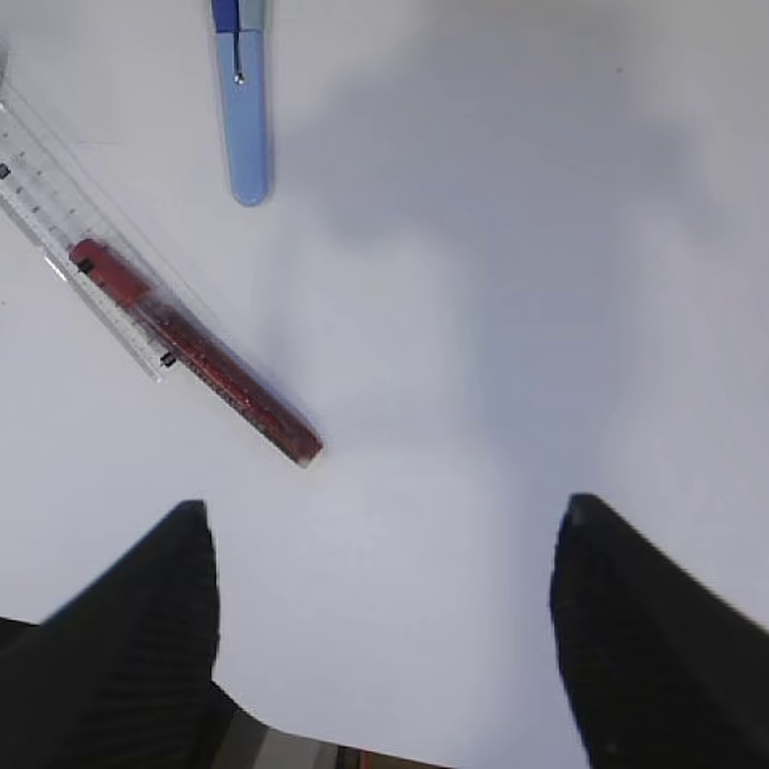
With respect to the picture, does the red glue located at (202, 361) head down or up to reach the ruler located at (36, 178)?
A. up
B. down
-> A. up
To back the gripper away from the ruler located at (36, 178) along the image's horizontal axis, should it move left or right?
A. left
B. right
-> B. right
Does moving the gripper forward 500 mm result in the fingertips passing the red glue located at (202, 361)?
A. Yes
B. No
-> A. Yes
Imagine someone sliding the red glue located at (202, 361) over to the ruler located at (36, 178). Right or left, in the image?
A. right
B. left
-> B. left
